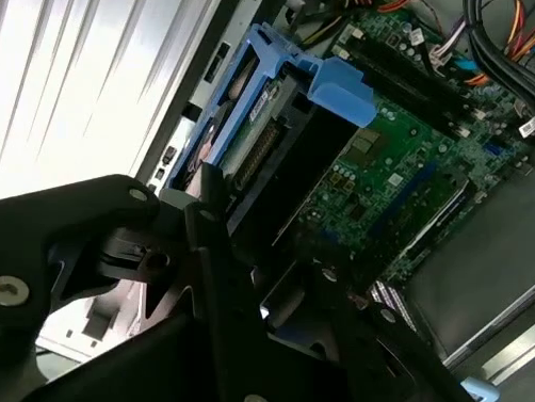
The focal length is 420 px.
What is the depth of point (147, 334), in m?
0.079
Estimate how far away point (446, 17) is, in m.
0.390
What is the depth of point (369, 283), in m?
0.454
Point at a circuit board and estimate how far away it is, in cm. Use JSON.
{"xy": [441, 142], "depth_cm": 44.1}
